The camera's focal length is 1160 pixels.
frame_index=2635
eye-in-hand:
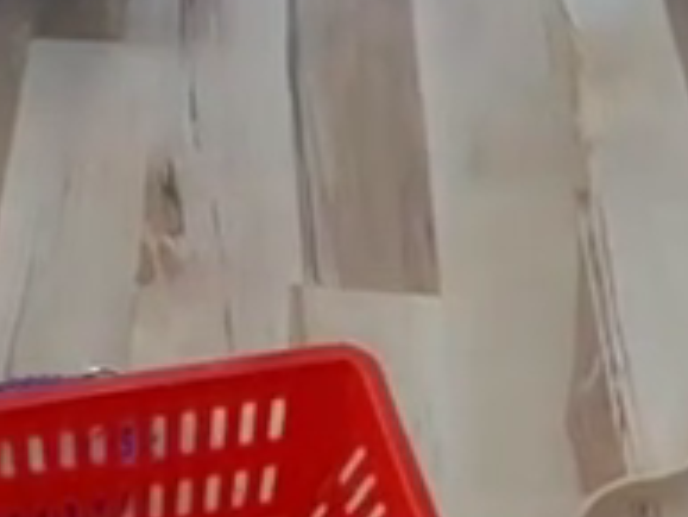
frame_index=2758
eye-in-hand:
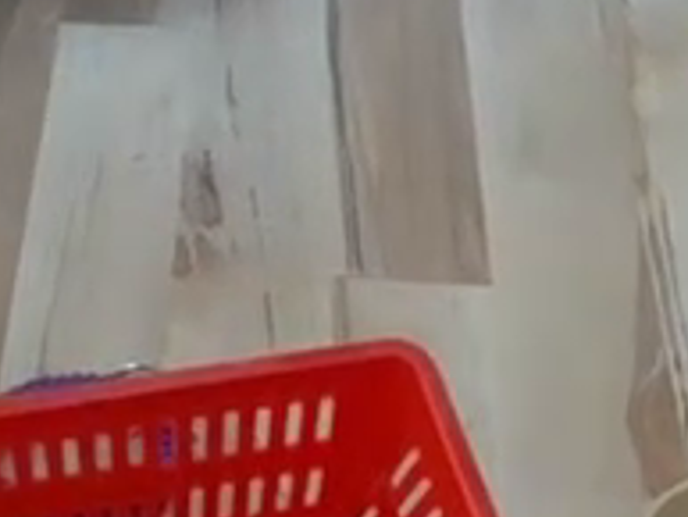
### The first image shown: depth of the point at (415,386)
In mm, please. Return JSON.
{"result_mm": 329}

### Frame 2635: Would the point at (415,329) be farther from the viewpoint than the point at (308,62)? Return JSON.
{"result": false}

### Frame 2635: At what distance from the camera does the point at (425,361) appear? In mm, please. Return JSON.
{"result_mm": 336}

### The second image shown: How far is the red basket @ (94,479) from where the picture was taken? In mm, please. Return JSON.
{"result_mm": 245}

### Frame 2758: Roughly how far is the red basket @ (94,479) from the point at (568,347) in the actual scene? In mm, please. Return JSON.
{"result_mm": 141}

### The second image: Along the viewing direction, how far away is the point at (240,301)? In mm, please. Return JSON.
{"result_mm": 324}

